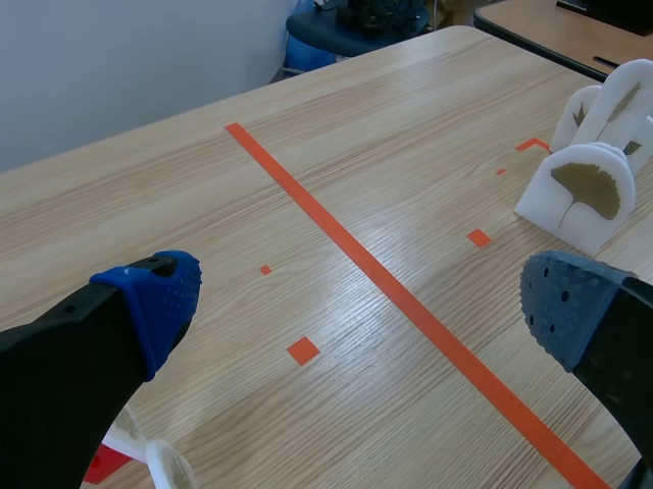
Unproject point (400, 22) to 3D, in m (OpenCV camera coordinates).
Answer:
(0.260, -0.853, 1.477)

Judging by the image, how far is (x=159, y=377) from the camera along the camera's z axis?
0.310 m

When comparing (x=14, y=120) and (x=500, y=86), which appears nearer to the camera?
(x=500, y=86)

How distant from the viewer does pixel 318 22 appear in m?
1.498

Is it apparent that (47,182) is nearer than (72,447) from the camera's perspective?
No

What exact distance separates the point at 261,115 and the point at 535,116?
386 mm

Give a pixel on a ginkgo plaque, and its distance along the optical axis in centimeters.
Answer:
(587, 189), 37.0 centimeters

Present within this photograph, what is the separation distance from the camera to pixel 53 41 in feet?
3.266

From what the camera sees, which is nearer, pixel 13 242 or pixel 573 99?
pixel 13 242

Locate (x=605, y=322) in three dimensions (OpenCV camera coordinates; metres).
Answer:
(0.056, 0.014, 0.081)

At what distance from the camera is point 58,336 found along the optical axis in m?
0.067

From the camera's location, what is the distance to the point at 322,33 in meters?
1.454

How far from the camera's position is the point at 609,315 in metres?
0.080

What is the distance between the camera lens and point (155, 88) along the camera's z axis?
1.297 m

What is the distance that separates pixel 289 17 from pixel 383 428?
1.630m

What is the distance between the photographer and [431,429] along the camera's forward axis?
0.290 metres

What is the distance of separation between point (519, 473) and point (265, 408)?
0.183 meters

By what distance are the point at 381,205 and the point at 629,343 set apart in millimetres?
369
